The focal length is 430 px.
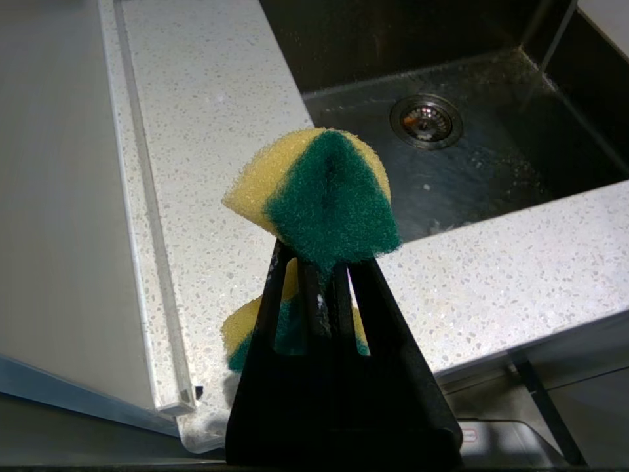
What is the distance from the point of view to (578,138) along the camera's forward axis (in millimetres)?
677

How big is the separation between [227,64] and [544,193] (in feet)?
1.542

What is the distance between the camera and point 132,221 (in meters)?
0.334

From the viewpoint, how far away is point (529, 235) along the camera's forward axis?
0.346 m

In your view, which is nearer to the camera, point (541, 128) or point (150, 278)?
point (150, 278)

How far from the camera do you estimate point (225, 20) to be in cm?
47.0

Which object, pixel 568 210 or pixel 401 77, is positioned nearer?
pixel 568 210

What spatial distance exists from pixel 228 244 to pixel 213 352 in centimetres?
8.5

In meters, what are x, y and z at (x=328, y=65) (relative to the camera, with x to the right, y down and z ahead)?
(0.020, -0.267, 0.675)

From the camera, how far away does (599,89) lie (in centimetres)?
59.1

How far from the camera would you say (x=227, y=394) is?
0.281m

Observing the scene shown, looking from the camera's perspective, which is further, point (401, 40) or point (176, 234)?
point (401, 40)

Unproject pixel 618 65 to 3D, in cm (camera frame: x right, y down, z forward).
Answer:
(34.0, -19.2, 51.0)

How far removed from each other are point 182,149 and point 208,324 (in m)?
0.165

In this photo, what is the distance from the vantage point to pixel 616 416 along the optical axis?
2.611 feet

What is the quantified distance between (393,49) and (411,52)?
0.033 m

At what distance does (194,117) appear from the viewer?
0.397m
